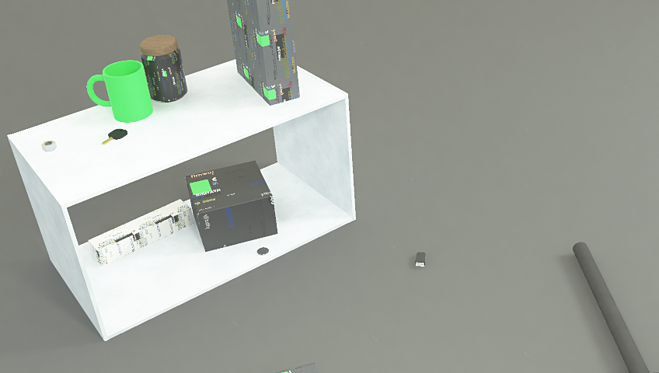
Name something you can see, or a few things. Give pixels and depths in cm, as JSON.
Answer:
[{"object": "key", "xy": [116, 135], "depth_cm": 123.1}, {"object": "mug", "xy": [124, 91], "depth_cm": 124.2}, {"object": "box", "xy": [141, 231], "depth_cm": 139.7}]

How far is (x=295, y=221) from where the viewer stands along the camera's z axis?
1.449 meters

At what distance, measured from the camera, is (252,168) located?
145.7 cm

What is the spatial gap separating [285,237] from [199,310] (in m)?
0.227

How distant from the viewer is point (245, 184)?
1.410 metres

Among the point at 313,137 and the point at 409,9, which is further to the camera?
the point at 409,9

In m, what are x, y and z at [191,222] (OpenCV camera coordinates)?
(-0.266, 0.070, 1.463)

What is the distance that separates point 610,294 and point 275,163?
742 mm

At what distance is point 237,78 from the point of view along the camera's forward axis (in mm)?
1392

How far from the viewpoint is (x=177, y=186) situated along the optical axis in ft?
5.229

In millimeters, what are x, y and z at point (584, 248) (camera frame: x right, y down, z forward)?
(436, 105, 1293)

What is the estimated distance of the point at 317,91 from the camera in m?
1.323

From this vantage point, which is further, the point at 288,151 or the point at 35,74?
the point at 35,74

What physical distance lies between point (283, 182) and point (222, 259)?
0.265 metres

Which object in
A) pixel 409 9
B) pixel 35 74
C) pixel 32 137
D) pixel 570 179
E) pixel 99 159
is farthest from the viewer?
pixel 409 9

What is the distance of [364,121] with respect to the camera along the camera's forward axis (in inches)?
69.87

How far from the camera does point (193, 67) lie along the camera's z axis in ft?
6.890

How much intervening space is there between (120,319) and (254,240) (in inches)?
11.24
